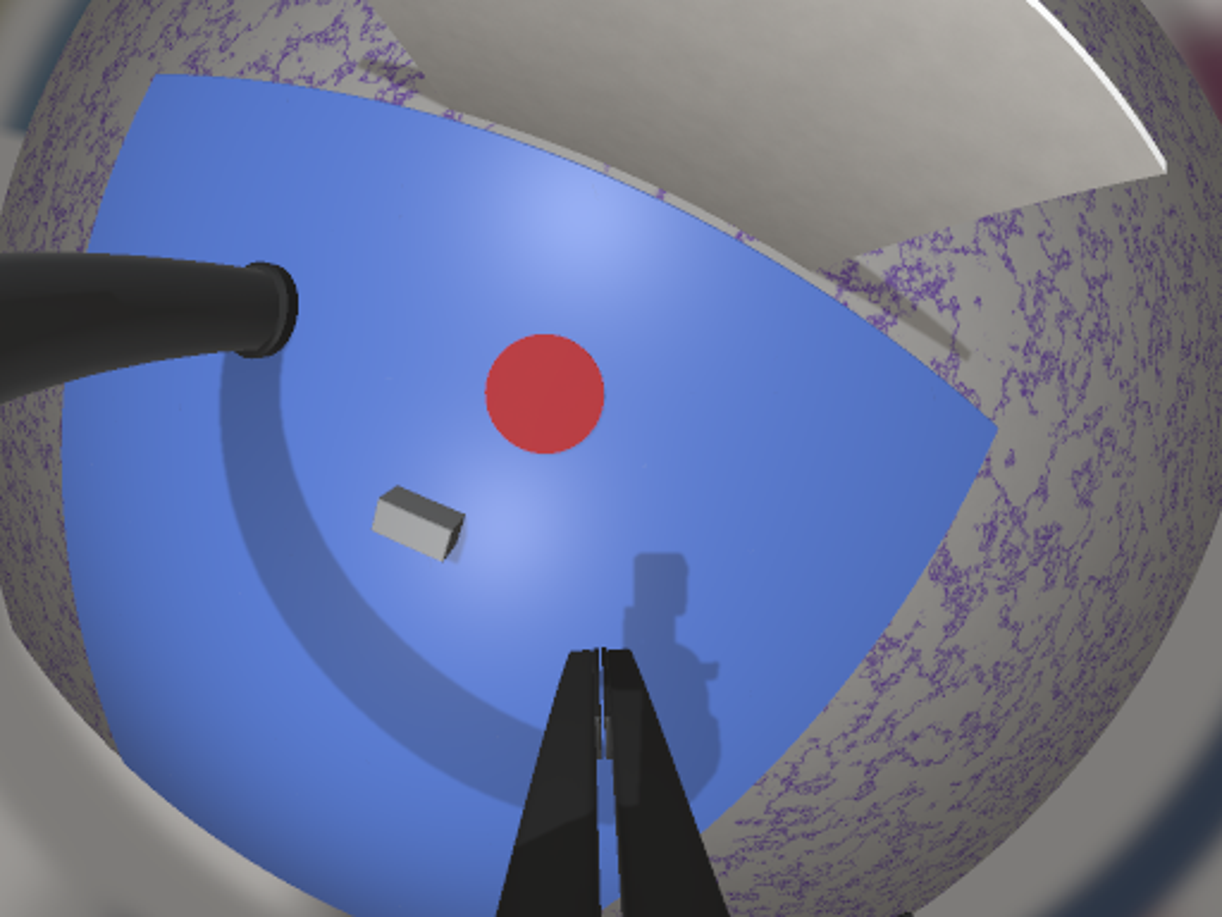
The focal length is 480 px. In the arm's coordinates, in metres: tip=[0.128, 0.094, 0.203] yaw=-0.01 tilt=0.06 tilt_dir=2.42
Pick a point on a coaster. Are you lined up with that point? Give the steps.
Coaster: pixel (545, 392)
Going straight down, the gripper lands at: (608, 456)
Gap right in the image ≈ -0.049 m
Gap up in the image ≈ 0.052 m
Image right, in the arm's axes = (cos(yaw), sin(yaw)) = (cos(-0.01), sin(-0.01)) = (1.000, -0.010)
Image up, in the arm's axes = (-sin(yaw), cos(yaw)) = (0.010, 1.000)
Move = gap right * image right + gap up * image up = -0.049 * (1.000, -0.010) + 0.052 * (0.010, 1.000) = (-0.048, 0.052) m
Goal = tip + move = (0.128, 0.094) + (-0.048, 0.052) = (0.080, 0.146) m
Distance to move = sqrt((-0.048)^2 + 0.052^2) = 0.071 m
Lined up (within 0.02 m)? 0.071 >= 0.02, so no
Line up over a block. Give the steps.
Block: pixel (418, 521)
Going straight down, the gripper lands at: (608, 456)
Gap right in the image ≈ -0.151 m
Gap up in the image ≈ -0.042 m
Image right, in the arm's axes = (cos(yaw), sin(yaw)) = (cos(-0.01), sin(-0.01)) = (1.000, -0.010)
Image up, in the arm's axes = (-sin(yaw), cos(yaw)) = (0.010, 1.000)
Move = gap right * image right + gap up * image up = -0.151 * (1.000, -0.010) + (-0.042) * (0.010, 1.000) = (-0.151, -0.040) m
Goal = tip + move = (0.128, 0.094) + (-0.151, -0.040) = (-0.023, 0.054) m
Distance to move = sqrt((-0.151)^2 + (-0.040)^2) = 0.156 m
Already lined up (within 0.02 m)? 0.156 >= 0.02, so no
